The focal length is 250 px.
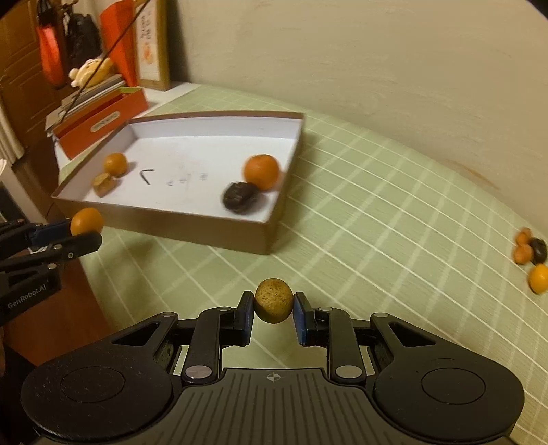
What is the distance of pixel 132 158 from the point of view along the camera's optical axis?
0.372 meters

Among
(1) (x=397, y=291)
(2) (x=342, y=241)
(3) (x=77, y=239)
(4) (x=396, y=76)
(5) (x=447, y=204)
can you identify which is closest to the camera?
(3) (x=77, y=239)

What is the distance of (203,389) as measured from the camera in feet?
0.166

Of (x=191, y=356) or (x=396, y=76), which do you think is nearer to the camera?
(x=191, y=356)

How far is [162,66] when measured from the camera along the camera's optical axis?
0.556 metres

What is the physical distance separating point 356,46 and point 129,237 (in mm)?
422

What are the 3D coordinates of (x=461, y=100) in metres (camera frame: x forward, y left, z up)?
(0.245, -0.266, 0.190)

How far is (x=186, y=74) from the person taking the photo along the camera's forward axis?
63.7cm

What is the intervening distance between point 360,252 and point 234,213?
135 mm

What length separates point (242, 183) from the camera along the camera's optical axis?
264 mm

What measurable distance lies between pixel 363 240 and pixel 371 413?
0.699ft

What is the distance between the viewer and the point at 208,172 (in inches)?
12.62

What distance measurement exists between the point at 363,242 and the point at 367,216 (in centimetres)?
3.7

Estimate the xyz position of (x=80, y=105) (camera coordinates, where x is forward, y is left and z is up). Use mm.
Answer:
(638, 681, 470)

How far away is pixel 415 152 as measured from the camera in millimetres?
331

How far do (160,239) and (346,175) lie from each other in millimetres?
230

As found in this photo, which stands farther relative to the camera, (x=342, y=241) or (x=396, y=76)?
(x=396, y=76)

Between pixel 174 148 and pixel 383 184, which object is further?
pixel 174 148

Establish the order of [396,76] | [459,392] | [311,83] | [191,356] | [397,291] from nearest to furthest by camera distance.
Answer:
[459,392]
[191,356]
[397,291]
[396,76]
[311,83]

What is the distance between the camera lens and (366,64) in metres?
0.315

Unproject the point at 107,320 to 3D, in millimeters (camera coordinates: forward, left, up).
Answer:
(199, 155, -80)

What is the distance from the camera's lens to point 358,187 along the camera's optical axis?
288 mm

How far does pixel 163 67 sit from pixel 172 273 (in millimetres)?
641
